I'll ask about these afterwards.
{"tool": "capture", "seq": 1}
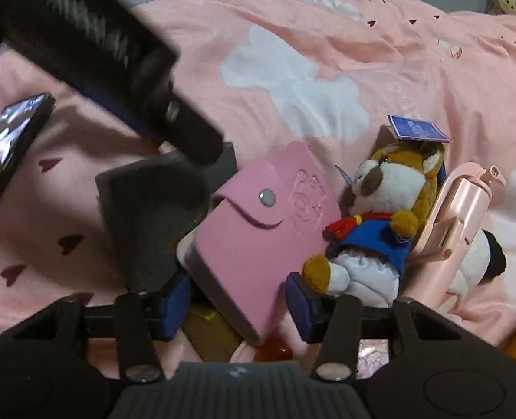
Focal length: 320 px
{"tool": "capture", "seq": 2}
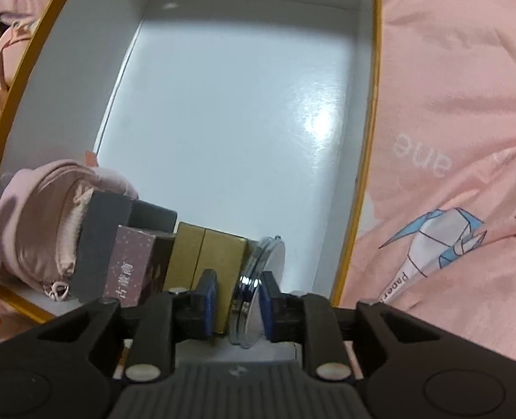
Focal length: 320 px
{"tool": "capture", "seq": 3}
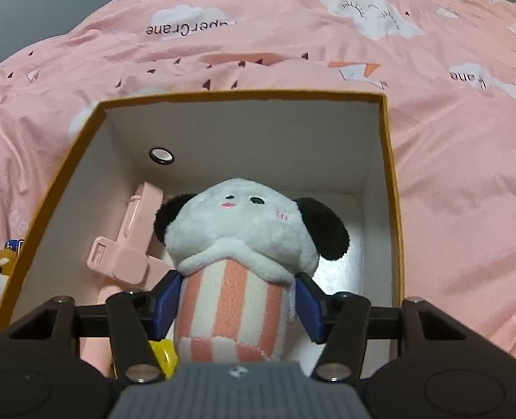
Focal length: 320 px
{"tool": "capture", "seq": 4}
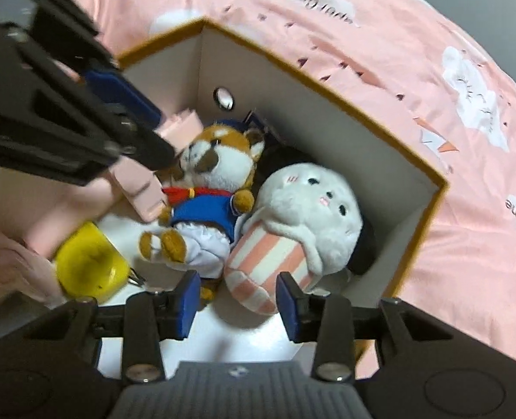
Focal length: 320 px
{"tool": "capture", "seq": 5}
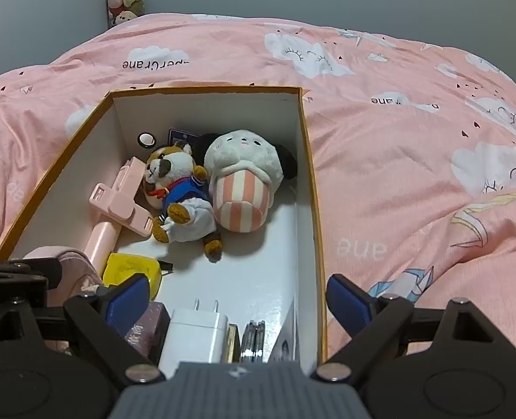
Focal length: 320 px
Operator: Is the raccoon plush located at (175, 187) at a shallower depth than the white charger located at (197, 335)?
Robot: no
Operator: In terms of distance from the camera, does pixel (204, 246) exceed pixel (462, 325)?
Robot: yes
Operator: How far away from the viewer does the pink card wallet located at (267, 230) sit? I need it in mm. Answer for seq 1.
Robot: 170
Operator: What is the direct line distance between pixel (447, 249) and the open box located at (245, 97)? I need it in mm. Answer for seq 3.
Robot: 194
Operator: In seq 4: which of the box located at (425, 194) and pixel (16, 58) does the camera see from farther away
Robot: box located at (425, 194)
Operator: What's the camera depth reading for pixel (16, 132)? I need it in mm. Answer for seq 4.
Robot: 72
